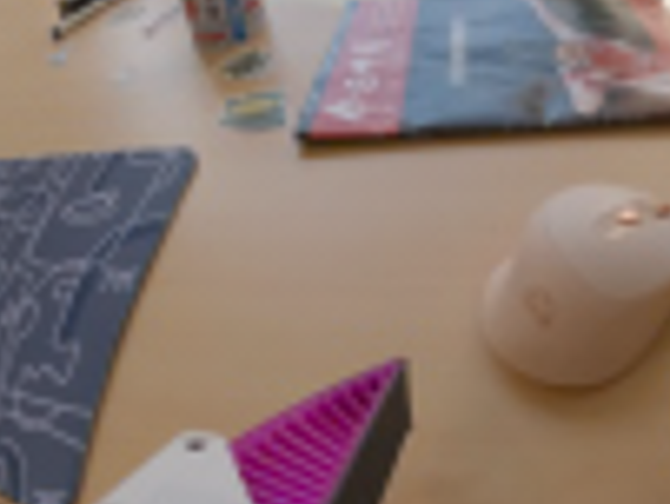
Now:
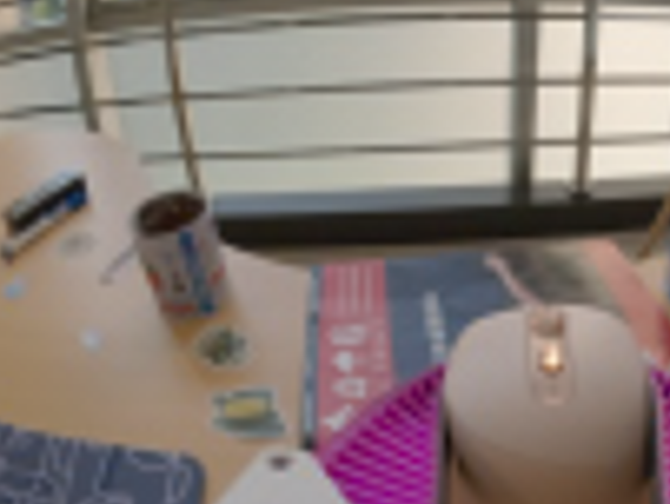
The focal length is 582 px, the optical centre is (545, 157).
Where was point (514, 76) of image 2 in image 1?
out of view
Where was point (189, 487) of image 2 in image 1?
[175, 175]
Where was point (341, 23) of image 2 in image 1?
out of view
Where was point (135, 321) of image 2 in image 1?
[169, 56]
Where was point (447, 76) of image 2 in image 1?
out of view
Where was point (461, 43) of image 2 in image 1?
out of view
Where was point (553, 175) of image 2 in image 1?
hidden
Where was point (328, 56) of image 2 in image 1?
out of view
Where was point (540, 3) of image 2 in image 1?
out of view
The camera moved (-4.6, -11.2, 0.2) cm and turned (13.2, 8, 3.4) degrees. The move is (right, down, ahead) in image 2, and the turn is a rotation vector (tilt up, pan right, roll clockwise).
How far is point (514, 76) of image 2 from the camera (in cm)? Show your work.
Same point in image 1: out of view, so can't triangulate
Depth by eye ≈ 183.0 cm
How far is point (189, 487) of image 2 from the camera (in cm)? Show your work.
Same point in image 1: (175, 175)
Lens distortion: too large to triangulate
Depth by eye ≈ 26.0 cm
